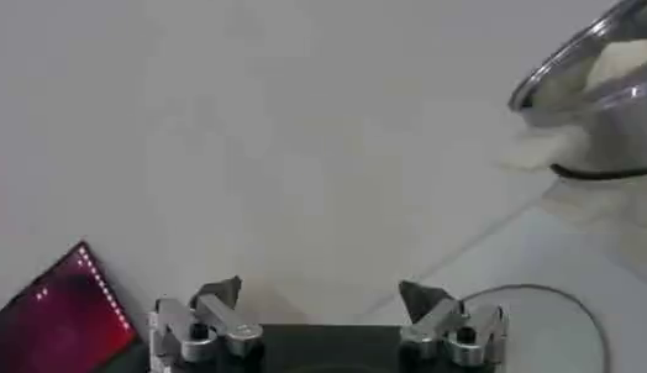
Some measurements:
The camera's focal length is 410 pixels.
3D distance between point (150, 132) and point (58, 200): 26 cm.
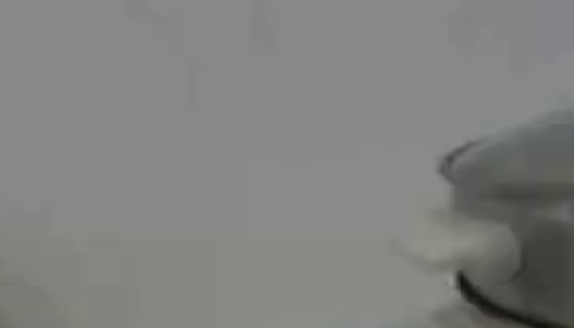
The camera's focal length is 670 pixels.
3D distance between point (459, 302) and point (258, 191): 33 cm.
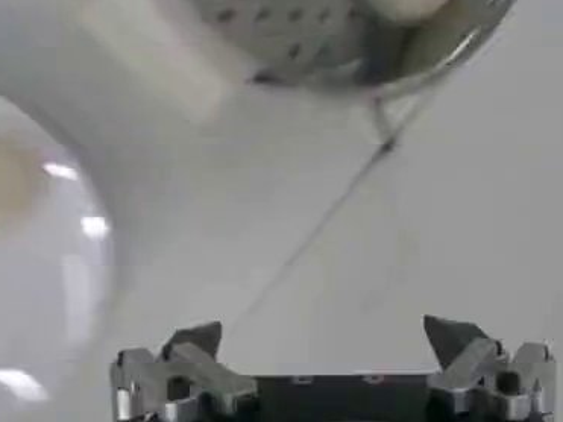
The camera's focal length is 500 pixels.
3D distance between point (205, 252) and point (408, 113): 30 cm.
